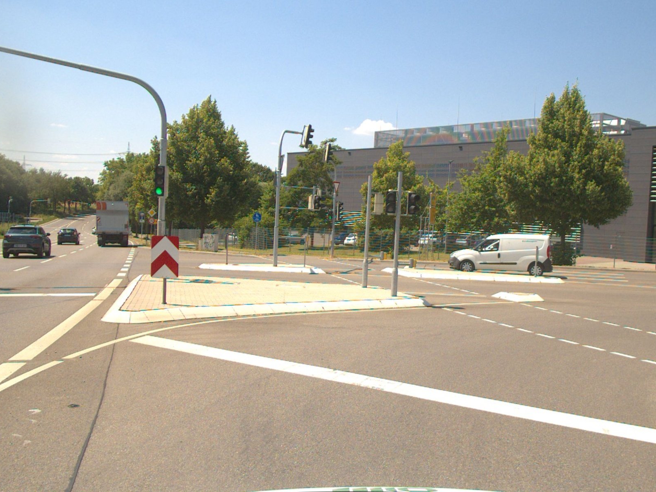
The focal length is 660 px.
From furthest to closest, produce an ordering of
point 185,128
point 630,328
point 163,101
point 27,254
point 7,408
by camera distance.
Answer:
point 185,128, point 27,254, point 163,101, point 630,328, point 7,408

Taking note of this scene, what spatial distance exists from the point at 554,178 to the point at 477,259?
883 cm

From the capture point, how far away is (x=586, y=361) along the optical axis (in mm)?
9388

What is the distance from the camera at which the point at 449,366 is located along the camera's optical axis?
8.32 meters

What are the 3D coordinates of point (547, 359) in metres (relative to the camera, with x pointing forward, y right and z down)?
(9.32, 3.13, 1.54)

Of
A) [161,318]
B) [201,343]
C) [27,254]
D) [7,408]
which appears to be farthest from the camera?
[27,254]

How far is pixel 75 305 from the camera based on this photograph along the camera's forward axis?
13371mm

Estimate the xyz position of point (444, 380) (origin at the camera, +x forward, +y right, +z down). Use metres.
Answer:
(7.50, 1.32, 1.46)

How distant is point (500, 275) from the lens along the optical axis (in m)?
27.2

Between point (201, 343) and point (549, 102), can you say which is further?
point (549, 102)

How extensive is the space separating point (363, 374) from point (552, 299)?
1435cm

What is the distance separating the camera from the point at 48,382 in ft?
22.3

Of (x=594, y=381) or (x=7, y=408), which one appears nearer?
(x=7, y=408)

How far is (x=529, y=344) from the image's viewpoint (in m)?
10.9

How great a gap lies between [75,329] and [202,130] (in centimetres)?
4280

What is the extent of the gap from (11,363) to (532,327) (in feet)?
32.0

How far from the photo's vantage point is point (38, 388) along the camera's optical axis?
6.51 metres

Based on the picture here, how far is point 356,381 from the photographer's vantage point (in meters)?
7.27

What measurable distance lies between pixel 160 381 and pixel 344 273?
20.4 meters

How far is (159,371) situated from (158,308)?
4813 mm

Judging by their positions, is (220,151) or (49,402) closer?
(49,402)

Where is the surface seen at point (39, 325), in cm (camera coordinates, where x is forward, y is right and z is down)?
(1057, -453, 119)

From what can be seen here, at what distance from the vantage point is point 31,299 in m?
14.4
